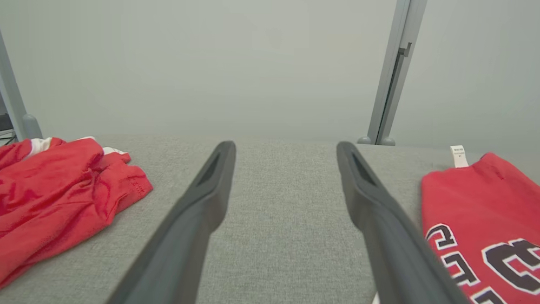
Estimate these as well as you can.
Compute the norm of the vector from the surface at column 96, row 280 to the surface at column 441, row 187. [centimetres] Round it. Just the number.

35

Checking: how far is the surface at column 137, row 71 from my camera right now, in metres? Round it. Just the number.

0.68

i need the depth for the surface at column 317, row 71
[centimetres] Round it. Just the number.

64

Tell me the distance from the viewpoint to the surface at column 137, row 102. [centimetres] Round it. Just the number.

73

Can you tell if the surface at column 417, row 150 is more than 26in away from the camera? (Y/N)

N

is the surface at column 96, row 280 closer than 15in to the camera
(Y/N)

Y

